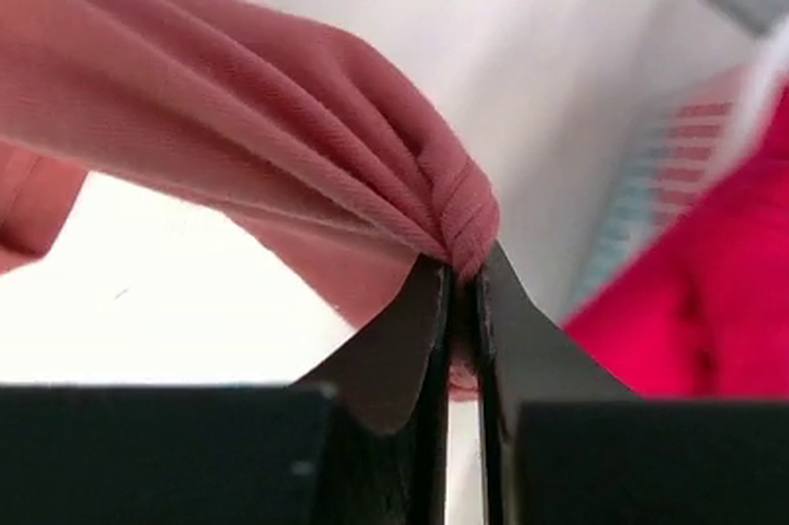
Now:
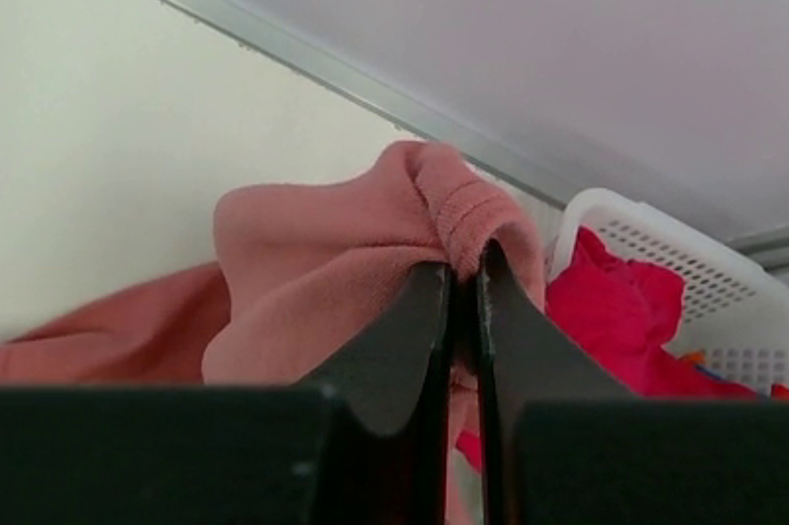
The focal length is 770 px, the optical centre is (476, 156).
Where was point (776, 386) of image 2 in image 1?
out of view
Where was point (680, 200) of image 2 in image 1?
out of view
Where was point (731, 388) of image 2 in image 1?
out of view
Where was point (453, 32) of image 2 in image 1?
out of view
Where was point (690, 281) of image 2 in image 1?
out of view
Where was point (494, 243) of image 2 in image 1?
on the gripper
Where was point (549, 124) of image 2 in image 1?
out of view
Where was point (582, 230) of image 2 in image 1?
[778, 73]
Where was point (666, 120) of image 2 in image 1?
out of view
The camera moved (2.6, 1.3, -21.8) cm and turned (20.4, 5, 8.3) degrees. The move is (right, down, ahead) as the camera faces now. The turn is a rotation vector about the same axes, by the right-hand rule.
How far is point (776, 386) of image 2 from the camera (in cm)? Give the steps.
In image 1: out of view, so can't triangulate
Depth by eye ≈ 61.5 cm
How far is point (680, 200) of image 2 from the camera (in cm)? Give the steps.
In image 1: out of view, so can't triangulate
Depth by eye ≈ 67.2 cm
